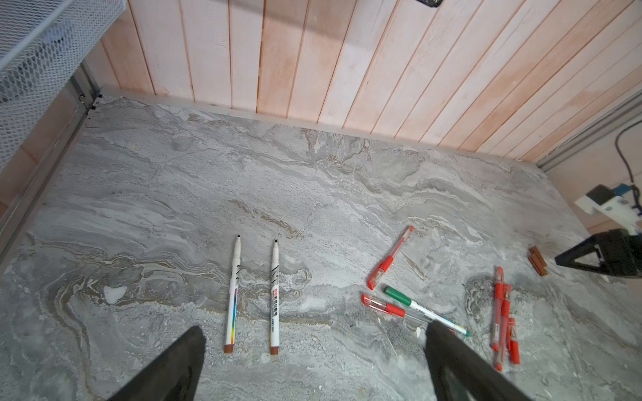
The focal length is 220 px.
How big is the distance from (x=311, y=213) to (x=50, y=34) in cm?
33.8

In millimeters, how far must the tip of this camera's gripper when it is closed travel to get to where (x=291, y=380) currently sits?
210

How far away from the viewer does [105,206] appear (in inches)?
11.43

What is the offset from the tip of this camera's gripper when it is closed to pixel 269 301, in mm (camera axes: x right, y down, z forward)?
(-57, 63, 195)

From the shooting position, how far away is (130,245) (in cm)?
27.6

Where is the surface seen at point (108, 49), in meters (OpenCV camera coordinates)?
(-0.335, -0.240, 0.365)

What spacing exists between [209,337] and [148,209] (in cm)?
17.9

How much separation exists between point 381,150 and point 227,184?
33.9cm

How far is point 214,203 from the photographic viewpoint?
33.4 cm

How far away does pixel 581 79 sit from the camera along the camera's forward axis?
0.52 meters

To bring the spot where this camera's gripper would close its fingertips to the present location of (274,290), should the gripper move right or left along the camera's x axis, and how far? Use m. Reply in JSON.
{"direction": "left", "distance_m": 0.049}

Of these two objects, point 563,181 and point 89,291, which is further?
point 563,181

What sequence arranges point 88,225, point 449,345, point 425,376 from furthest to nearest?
point 425,376 → point 88,225 → point 449,345

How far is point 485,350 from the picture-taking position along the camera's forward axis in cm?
34.0

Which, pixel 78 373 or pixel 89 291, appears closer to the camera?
pixel 78 373

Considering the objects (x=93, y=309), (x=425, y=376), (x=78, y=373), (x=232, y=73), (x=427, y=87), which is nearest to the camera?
(x=78, y=373)

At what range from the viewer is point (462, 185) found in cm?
53.0

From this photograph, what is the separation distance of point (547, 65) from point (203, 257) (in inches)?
29.61

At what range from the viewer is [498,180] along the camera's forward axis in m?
0.59

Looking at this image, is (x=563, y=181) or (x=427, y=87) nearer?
(x=427, y=87)

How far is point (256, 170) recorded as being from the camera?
38.5 cm

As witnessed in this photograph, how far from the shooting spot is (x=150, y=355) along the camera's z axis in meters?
0.23

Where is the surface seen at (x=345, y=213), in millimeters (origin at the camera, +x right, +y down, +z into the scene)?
(54, 10, 392)

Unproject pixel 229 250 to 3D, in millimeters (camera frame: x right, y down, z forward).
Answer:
(-116, 55, 306)

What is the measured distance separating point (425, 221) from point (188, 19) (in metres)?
0.52

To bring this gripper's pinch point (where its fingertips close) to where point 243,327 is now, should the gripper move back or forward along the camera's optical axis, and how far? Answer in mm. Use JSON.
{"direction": "forward", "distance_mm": 173}

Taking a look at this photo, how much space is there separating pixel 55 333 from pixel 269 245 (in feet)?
0.74
